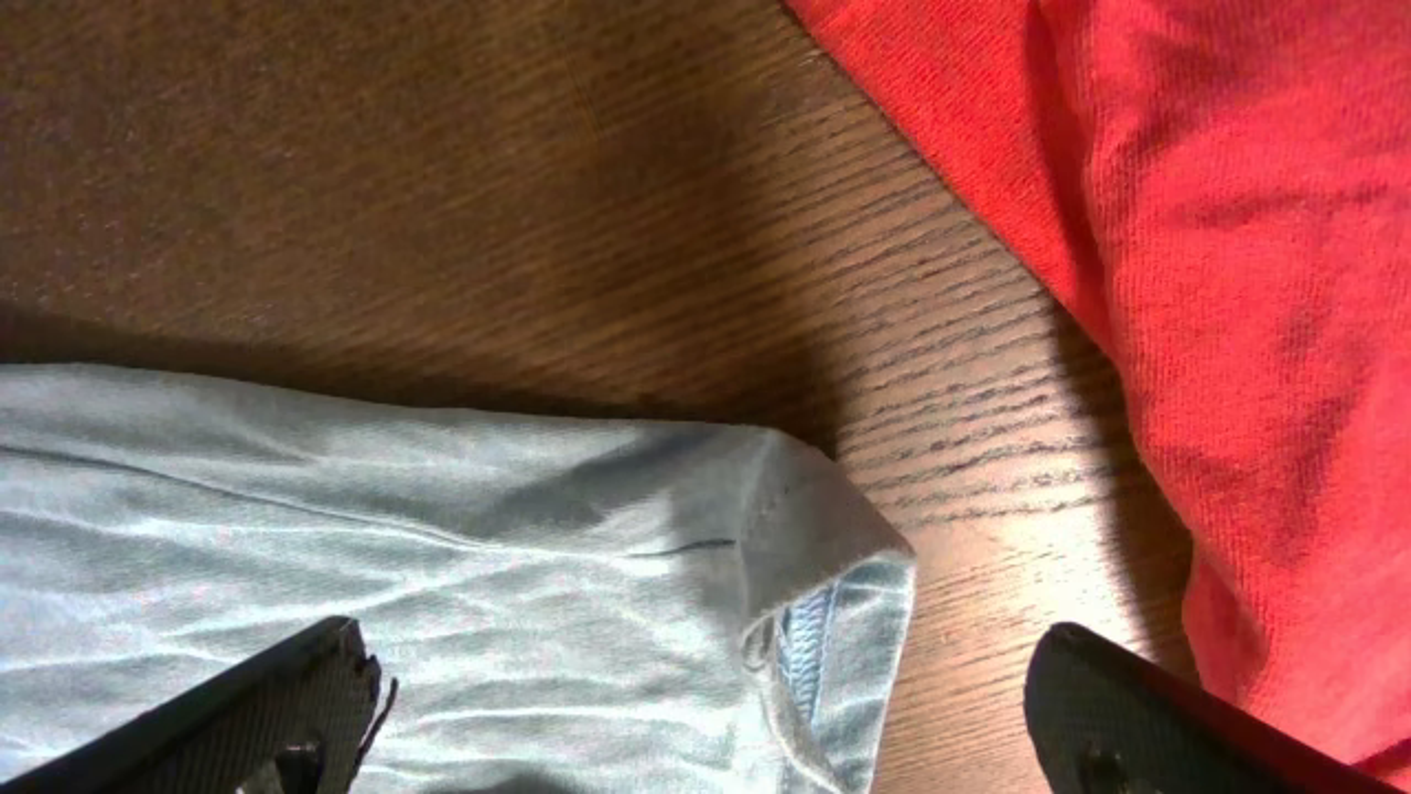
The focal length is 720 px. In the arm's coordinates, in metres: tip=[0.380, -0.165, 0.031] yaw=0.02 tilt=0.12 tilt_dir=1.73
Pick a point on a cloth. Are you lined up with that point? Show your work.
Cloth: at (620, 583)
Spot straight below the gripper: (703, 520)
Error right in the image ≈ -0.015 m
Error up in the image ≈ -0.014 m
Image right, in the arm's axes = (cos(yaw), sin(yaw)) = (cos(0.02), sin(0.02)) = (1.000, 0.020)
Image up, in the arm's axes = (-sin(yaw), cos(yaw)) = (-0.020, 1.000)
Move = error right * image right + error up * image up = -0.015 * (1.000, 0.020) + (-0.014) * (-0.020, 1.000) = (-0.015, -0.014) m
Goal = tip + move = (0.380, -0.165) + (-0.015, -0.014) = (0.365, -0.179) m
Length of the move = sqrt((-0.015)^2 + (-0.014)^2) = 0.021 m
Lined up (within 0.02 m)? 0.021 >= 0.02, so no
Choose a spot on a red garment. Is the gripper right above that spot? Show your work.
Red garment: at (1169, 140)
Spot straight below the gripper: (703, 520)
Error right in the image ≈ 0.062 m
Error up in the image ≈ 0.066 m
Image right, in the arm's axes = (cos(yaw), sin(yaw)) = (cos(0.02), sin(0.02)) = (1.000, 0.020)
Image up, in the arm's axes = (-sin(yaw), cos(yaw)) = (-0.020, 1.000)
Move = error right * image right + error up * image up = 0.062 * (1.000, 0.020) + 0.066 * (-0.020, 1.000) = (0.061, 0.067) m
Goal = tip + move = (0.380, -0.165) + (0.061, 0.067) = (0.441, -0.098) m
Length of the move = sqrt(0.061^2 + 0.067^2) = 0.091 m
Lined up (within 0.02 m)? 0.091 >= 0.02, so no
